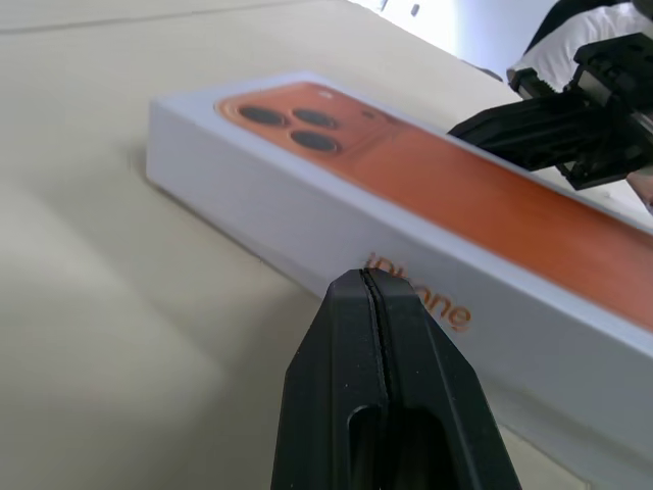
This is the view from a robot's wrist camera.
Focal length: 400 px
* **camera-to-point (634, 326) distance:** 0.086m
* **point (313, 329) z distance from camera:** 0.074m
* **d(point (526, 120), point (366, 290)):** 0.134m
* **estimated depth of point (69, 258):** 0.098m
